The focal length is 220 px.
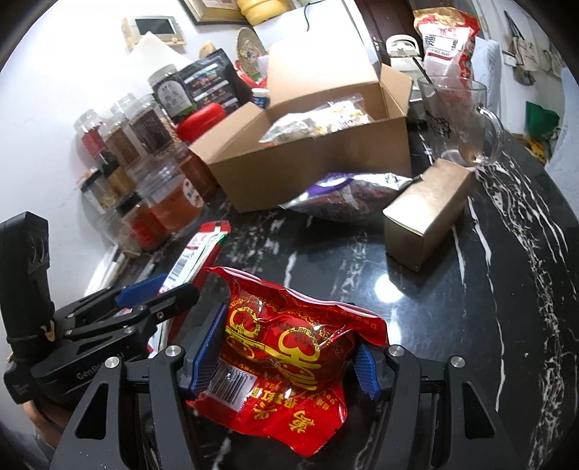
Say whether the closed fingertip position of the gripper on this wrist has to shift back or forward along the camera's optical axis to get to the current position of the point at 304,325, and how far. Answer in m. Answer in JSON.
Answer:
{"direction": "back", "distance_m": 0.043}

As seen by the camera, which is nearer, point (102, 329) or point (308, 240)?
point (102, 329)

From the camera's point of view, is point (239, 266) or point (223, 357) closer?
point (223, 357)

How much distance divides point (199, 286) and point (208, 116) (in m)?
0.32

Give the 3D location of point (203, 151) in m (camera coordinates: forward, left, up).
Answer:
(0.263, 0.108, 0.127)

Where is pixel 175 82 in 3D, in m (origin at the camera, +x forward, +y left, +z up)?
(0.274, 0.191, 0.286)

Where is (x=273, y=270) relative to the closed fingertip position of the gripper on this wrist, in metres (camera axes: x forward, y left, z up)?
(0.086, 0.012, 0.013)

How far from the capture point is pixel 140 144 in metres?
0.30

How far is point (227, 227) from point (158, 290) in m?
0.09

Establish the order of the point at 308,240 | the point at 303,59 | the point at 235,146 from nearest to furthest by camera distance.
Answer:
the point at 308,240, the point at 235,146, the point at 303,59

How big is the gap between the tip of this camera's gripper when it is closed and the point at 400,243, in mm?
95

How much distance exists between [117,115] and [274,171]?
32.0 centimetres

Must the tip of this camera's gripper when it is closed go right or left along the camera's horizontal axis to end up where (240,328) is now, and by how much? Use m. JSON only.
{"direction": "left", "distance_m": 0.021}

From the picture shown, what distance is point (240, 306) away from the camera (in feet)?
0.34

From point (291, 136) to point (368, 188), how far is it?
0.664 feet

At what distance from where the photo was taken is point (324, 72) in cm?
33.4

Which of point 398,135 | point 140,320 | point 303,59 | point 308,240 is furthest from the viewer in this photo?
point 303,59

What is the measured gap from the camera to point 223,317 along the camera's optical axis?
0.10 meters

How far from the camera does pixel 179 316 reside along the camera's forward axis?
0.15 meters

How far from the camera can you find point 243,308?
0.330ft

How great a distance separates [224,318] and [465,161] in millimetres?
284

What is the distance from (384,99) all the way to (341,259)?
12.72 inches

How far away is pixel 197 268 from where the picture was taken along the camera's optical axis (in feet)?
0.53

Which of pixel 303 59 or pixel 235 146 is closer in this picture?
pixel 235 146

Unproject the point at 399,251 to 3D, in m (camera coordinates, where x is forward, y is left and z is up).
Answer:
(0.157, -0.089, -0.004)

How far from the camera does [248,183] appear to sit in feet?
0.85

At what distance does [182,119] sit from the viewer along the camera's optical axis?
320 millimetres
